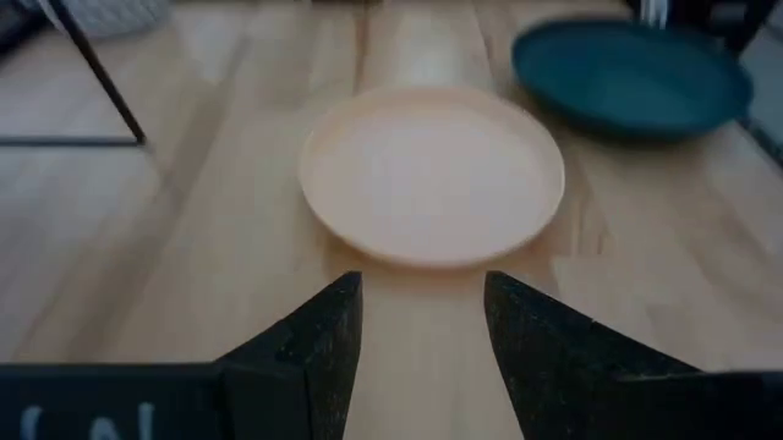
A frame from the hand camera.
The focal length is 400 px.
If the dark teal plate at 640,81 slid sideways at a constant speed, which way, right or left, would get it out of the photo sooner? Right
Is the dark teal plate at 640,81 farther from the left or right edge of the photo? Left
